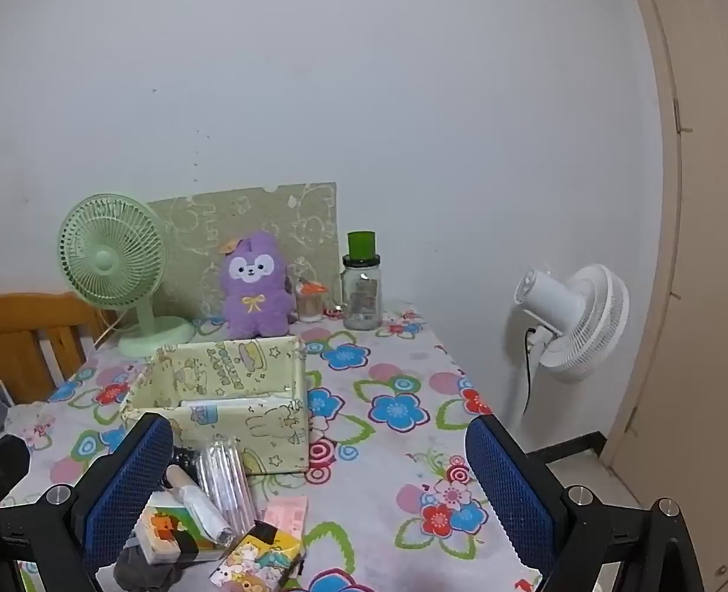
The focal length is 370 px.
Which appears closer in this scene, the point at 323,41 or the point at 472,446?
the point at 472,446

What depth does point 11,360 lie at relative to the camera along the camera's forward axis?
0.69 metres

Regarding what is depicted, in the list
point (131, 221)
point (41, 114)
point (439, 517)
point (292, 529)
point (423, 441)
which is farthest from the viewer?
point (41, 114)

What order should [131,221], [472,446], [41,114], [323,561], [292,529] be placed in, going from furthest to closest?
[41,114] → [131,221] → [292,529] → [323,561] → [472,446]

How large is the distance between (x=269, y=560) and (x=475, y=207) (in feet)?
2.65

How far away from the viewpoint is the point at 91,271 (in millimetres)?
497

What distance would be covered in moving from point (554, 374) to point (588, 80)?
31.84 inches

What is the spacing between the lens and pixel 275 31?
62.2cm

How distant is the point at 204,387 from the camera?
0.46 metres

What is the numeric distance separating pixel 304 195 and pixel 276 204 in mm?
62

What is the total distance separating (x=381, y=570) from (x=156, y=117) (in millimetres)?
873

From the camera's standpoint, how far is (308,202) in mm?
764

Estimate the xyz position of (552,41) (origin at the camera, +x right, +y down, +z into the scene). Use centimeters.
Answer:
(53.1, -68.2, 70.9)

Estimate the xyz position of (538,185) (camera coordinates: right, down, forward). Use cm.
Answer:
(45.3, -28.3, 83.6)

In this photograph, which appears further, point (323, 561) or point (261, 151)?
point (261, 151)

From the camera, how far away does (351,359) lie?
61.0 centimetres

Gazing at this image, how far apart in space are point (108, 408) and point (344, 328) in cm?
46.5

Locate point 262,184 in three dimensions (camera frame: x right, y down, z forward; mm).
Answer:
(-212, -240, 733)

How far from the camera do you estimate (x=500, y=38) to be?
69.5 cm

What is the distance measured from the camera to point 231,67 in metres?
0.63

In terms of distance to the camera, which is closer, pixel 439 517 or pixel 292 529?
pixel 292 529

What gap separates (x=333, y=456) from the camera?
0.39 metres

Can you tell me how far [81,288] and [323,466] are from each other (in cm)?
52.7
